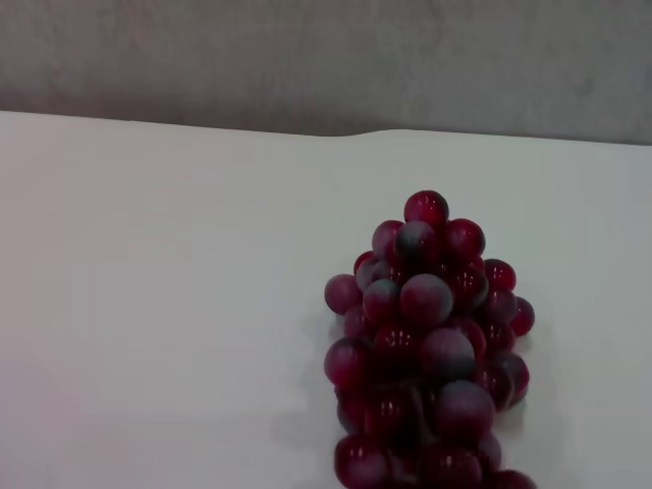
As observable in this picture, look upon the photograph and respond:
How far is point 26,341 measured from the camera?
0.30 meters

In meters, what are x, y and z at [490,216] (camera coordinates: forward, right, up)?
(0.392, 0.100, 0.019)

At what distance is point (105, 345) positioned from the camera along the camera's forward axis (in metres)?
0.30

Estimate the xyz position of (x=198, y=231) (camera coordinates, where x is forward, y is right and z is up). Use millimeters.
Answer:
(379, -83, 9)

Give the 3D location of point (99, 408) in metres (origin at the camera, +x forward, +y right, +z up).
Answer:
(0.264, -0.099, -0.069)

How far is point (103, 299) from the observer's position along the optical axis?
32.5 cm

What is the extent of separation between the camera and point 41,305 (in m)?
0.32

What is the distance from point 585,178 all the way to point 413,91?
0.14m

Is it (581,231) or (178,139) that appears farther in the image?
(178,139)

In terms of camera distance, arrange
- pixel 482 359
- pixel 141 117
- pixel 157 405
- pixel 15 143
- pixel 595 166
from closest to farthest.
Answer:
pixel 482 359 < pixel 157 405 < pixel 595 166 < pixel 15 143 < pixel 141 117

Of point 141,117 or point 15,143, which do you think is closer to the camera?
point 15,143

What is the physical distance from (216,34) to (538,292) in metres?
0.32

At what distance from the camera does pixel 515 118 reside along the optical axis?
0.47 meters

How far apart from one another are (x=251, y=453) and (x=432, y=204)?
12.4cm

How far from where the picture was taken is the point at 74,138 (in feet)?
1.61

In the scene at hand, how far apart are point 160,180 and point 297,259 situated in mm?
137

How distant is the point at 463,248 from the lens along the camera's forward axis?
24.7 centimetres

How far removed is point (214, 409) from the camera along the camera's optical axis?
0.26 metres

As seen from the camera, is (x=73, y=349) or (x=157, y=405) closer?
(x=157, y=405)

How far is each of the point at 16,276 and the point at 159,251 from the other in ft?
0.25

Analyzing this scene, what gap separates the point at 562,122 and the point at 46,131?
0.40 m

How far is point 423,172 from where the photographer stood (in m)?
0.44

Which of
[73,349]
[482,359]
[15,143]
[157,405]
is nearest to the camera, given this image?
[482,359]
